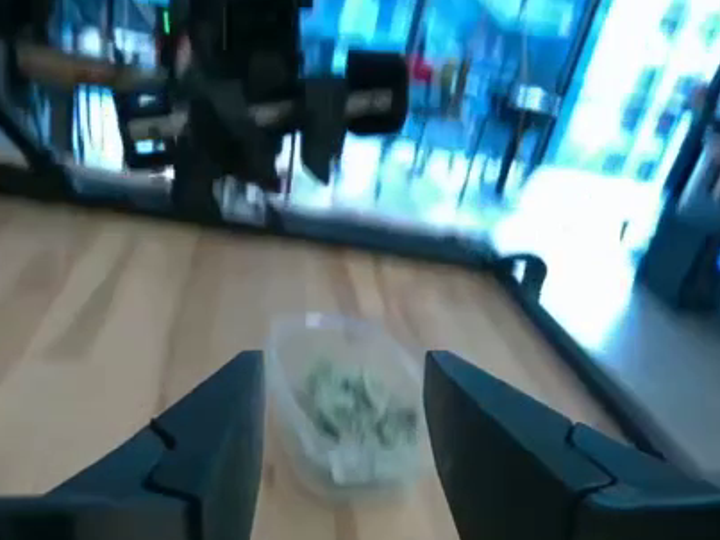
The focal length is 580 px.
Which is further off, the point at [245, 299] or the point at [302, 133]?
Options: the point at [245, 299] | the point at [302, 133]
the point at [245, 299]
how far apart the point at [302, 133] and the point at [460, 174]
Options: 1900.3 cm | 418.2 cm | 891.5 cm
418.2 cm
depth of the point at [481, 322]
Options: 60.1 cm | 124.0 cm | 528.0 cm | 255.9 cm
60.1 cm
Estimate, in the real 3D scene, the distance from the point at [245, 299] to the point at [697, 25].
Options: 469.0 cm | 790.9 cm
469.0 cm
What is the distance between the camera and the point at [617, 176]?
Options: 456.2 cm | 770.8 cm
456.2 cm
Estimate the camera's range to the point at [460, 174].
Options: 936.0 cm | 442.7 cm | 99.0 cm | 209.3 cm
442.7 cm
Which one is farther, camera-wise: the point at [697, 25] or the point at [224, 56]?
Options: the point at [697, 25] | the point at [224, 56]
the point at [697, 25]
